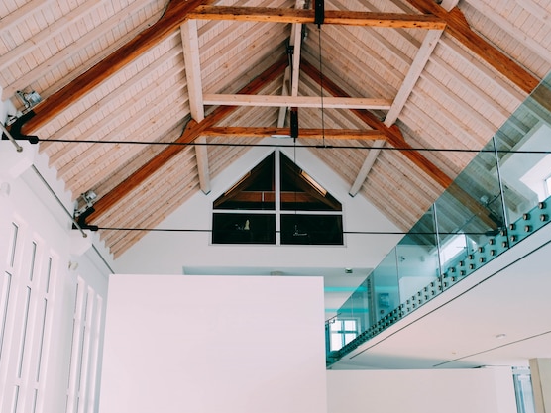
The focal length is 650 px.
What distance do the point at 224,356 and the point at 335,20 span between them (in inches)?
216

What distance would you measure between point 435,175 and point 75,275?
7240mm

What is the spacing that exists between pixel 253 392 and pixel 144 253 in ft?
23.7

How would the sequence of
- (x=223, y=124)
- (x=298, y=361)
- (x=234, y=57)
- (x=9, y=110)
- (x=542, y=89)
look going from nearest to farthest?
(x=542, y=89) → (x=9, y=110) → (x=298, y=361) → (x=234, y=57) → (x=223, y=124)

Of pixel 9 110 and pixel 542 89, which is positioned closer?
pixel 542 89

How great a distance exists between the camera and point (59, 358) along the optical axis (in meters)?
11.2

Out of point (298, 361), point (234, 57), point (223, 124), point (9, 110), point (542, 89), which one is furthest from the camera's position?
point (223, 124)

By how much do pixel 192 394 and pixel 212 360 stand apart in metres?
0.61

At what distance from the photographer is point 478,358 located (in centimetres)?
1407

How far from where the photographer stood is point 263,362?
10415 mm

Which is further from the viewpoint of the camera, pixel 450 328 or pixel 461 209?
pixel 450 328

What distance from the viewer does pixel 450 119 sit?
1156 centimetres

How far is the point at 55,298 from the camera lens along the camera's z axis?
11.0m

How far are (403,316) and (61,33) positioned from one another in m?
6.87

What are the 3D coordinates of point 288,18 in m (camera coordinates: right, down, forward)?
(0.19, -2.74, 9.39)

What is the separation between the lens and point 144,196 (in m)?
14.4

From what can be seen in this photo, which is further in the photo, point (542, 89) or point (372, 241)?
point (372, 241)

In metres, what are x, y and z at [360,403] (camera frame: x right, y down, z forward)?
(1.89, 4.39, 14.37)

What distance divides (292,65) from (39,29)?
689 cm

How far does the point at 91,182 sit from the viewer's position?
460 inches

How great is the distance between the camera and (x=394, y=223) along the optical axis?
1733cm

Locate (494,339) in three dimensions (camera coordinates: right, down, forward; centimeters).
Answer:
(392, 238, 1157)

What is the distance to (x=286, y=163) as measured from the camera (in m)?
18.0
